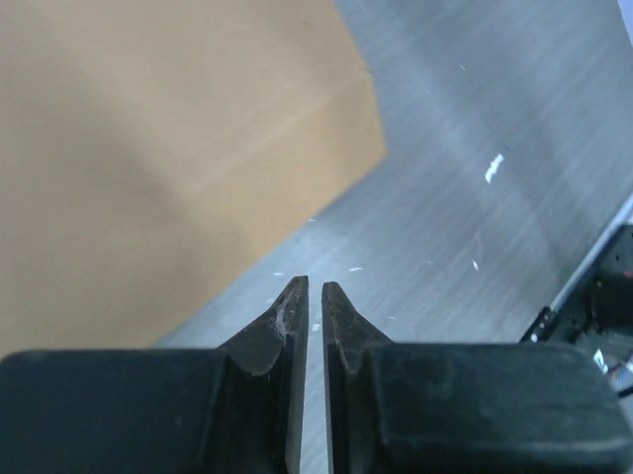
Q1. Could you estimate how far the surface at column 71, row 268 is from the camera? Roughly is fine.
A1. Approx. 0.21 m.

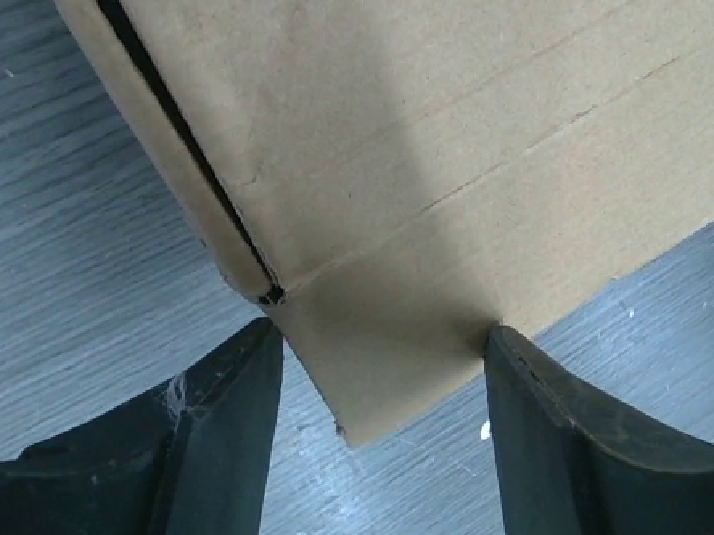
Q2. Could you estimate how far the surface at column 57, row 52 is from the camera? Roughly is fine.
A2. Approx. 0.14 m.

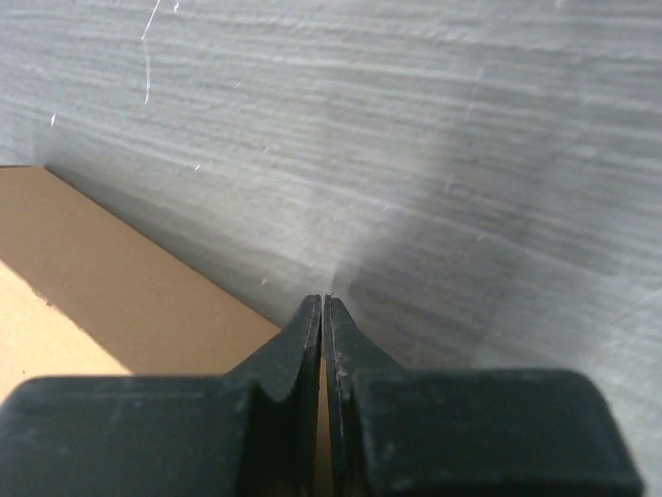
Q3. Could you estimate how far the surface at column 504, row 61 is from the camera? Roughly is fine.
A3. Approx. 0.12 m.

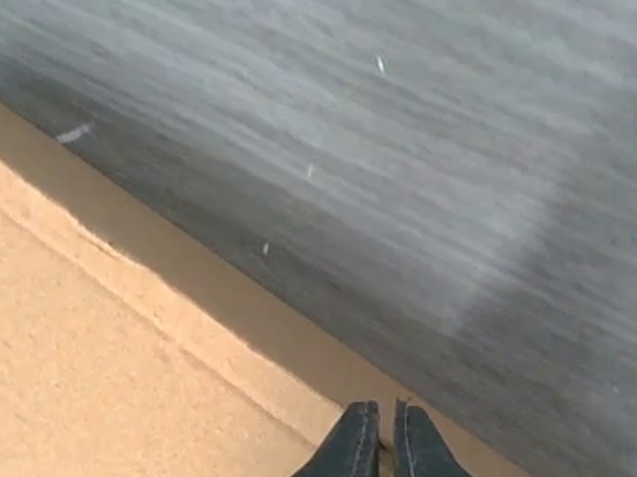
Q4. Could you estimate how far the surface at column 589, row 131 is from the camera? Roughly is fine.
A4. Approx. 0.19 m.

